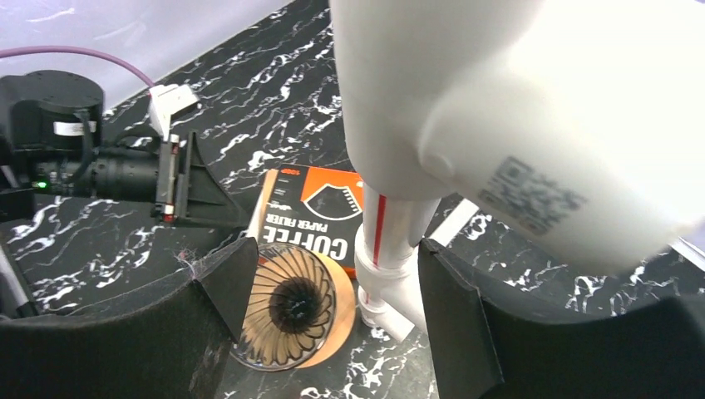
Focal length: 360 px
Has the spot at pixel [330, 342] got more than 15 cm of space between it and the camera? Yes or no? yes
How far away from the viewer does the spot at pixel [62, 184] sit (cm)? 33.3
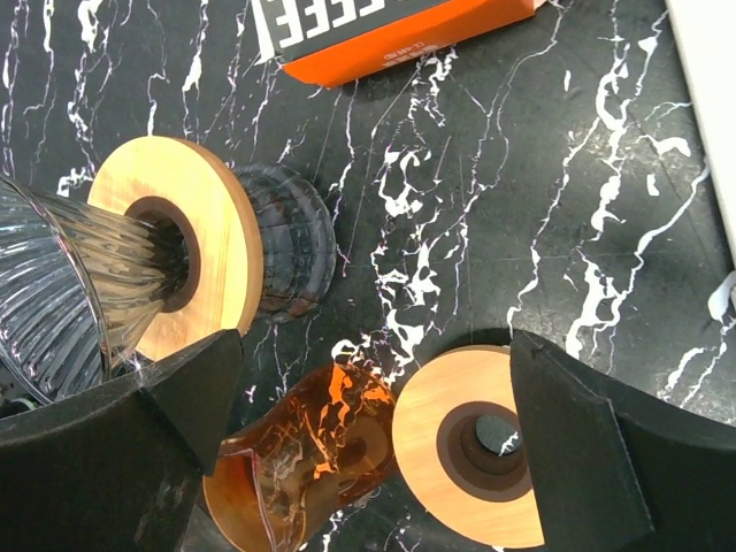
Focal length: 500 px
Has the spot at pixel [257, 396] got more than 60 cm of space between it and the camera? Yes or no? no
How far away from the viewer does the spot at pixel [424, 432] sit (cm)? 29.7
